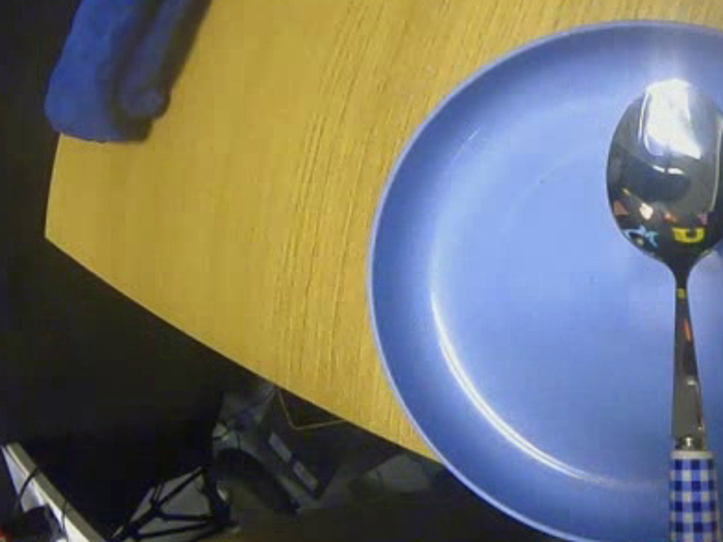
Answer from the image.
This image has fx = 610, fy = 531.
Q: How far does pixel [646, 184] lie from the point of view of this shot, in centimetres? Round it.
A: I'd say 16 cm.
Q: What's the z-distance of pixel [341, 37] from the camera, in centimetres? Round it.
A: Estimated at 32 cm.
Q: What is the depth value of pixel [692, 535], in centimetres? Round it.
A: Roughly 11 cm from the viewpoint.
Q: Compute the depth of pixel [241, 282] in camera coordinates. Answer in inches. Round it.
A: 15 in from the camera.
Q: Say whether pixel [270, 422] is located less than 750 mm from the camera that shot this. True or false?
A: False.
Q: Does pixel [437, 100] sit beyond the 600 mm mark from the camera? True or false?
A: False.
